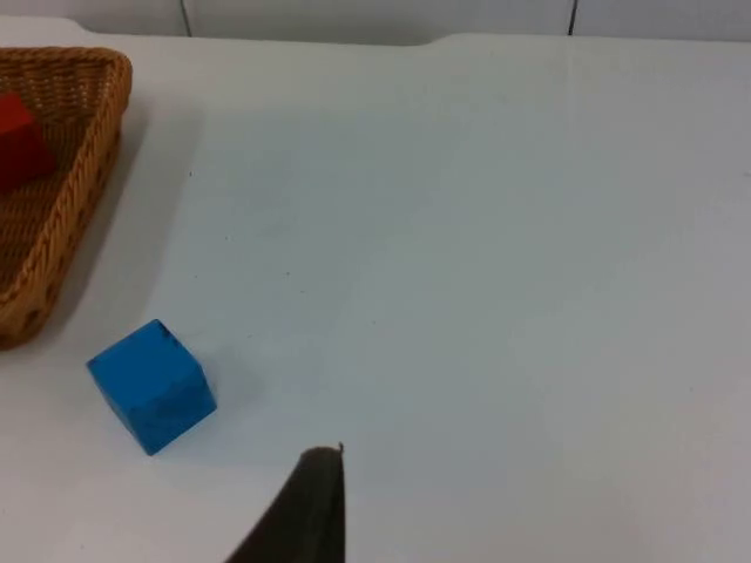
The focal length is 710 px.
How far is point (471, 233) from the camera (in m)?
0.55
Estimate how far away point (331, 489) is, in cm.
10.0
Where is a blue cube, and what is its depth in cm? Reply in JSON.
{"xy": [149, 378], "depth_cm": 41.1}
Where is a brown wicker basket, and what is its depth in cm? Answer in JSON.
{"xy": [74, 88], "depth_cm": 61.5}
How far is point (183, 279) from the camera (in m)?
0.53
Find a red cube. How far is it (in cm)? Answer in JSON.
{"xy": [27, 158], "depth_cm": 56.6}
